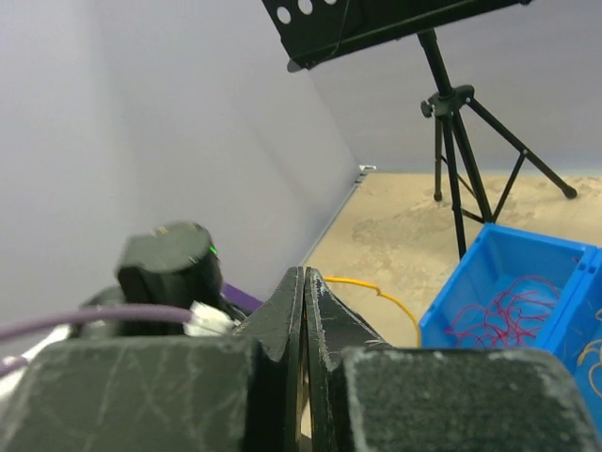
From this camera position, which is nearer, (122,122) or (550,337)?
(550,337)

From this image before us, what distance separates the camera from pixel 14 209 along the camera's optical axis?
576mm

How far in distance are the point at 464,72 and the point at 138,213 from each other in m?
0.683

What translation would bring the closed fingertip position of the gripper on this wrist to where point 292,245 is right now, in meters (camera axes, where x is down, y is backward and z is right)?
(0.018, -0.827, -0.042)

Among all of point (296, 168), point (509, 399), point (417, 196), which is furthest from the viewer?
point (296, 168)

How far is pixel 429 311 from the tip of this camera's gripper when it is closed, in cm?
43.6

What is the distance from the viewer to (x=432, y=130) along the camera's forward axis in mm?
855

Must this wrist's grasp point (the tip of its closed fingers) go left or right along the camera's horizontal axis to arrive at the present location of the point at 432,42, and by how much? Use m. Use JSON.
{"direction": "right", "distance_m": 0.166}

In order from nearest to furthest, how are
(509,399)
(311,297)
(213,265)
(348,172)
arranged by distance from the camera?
1. (509,399)
2. (311,297)
3. (213,265)
4. (348,172)

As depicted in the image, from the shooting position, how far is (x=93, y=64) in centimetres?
62.3

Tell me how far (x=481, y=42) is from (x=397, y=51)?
0.553 ft

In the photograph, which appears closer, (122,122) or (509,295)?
(509,295)

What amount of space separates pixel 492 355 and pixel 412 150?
3.153ft

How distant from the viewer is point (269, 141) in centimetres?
88.9

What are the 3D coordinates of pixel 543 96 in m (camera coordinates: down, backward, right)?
(-0.243, -0.656, 0.421)

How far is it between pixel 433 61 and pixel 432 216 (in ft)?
1.250

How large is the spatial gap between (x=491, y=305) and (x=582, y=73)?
40.5 centimetres

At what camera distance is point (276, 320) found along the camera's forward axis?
9.0cm

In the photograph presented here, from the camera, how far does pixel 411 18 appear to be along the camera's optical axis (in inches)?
16.98

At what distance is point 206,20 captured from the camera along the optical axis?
0.745 meters

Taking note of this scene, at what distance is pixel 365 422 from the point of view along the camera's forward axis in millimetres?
31

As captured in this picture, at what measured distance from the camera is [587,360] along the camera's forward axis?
1.600 feet

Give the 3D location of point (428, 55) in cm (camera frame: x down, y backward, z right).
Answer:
(-24.1, -50.2, 16.4)

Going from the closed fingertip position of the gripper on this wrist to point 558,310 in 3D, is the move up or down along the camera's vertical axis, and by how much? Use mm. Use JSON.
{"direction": "down", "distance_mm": 78}

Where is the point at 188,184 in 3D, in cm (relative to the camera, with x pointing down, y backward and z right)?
(-9.9, -76.5, -24.8)

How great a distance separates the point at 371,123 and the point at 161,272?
0.815 metres

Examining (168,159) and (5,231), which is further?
(168,159)
